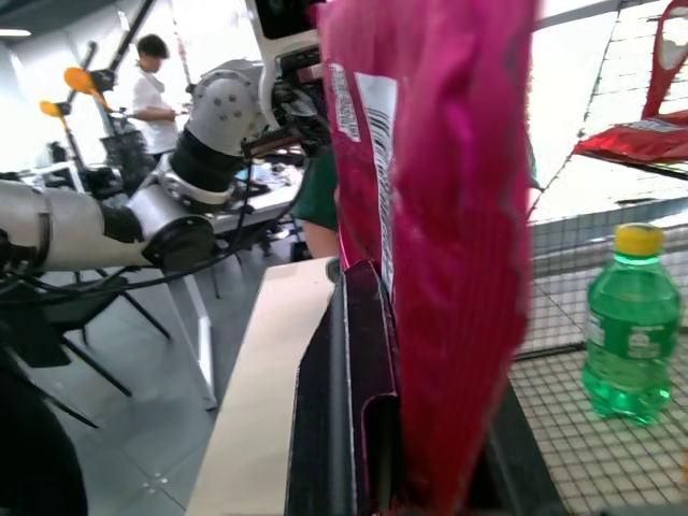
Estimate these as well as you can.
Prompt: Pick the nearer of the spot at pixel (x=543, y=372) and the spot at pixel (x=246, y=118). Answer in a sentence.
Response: When the spot at pixel (x=543, y=372) and the spot at pixel (x=246, y=118) are compared by distance to the camera, the closer is the spot at pixel (x=246, y=118).

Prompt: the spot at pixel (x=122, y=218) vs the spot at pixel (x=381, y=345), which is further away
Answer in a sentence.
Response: Of the spot at pixel (x=122, y=218) and the spot at pixel (x=381, y=345), the one with the larger depth is the spot at pixel (x=122, y=218).

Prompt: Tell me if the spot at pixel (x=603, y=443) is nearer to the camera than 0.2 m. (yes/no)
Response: no

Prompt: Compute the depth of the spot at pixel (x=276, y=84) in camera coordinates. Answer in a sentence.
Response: The range from the camera to the spot at pixel (x=276, y=84) is 0.239 m.

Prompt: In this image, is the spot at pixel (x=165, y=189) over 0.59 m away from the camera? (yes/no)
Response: no

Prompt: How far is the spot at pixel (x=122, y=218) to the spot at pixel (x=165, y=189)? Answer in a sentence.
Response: A string stretched from the spot at pixel (x=122, y=218) to the spot at pixel (x=165, y=189) would measure 0.043 m.

